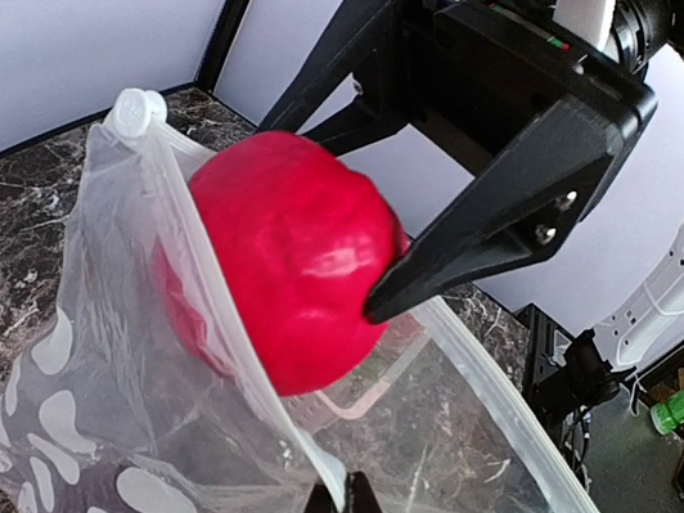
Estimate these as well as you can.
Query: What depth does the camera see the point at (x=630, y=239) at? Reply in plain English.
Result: About 61.5 centimetres.
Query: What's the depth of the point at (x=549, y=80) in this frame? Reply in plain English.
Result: That's 10.6 centimetres.
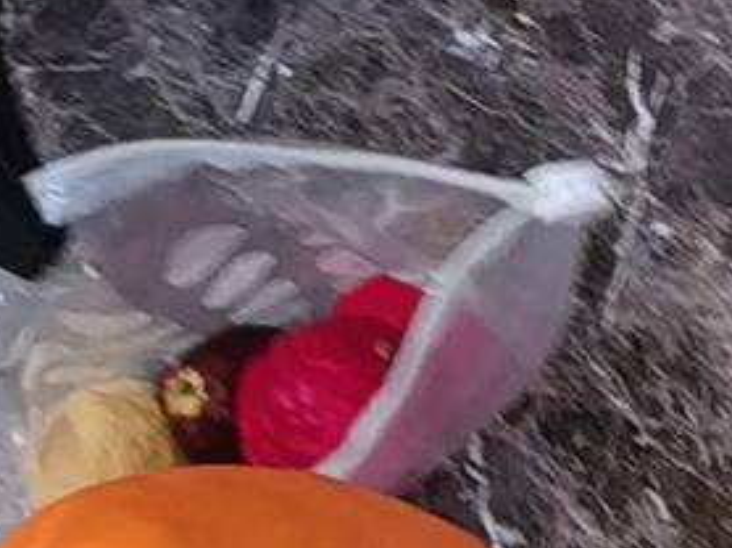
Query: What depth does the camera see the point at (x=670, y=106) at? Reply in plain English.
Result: About 46.4 centimetres.
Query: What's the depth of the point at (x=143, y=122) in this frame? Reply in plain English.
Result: That's 53.3 centimetres.
